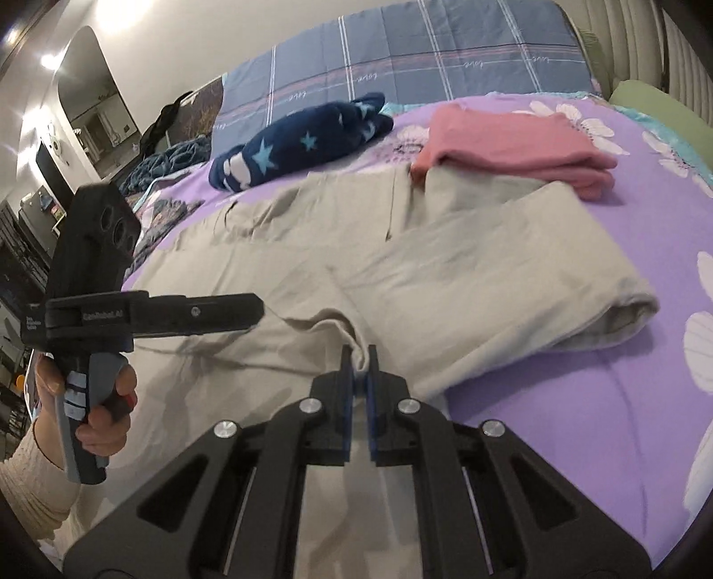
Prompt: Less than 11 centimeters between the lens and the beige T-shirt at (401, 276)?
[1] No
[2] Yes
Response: [1]

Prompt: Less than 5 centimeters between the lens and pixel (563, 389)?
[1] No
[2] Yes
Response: [1]

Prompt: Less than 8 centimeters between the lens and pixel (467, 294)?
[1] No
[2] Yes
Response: [1]

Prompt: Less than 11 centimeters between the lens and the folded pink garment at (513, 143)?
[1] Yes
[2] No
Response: [2]

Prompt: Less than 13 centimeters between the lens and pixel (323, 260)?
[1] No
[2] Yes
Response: [1]

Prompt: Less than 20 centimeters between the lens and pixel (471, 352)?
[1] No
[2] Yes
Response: [2]

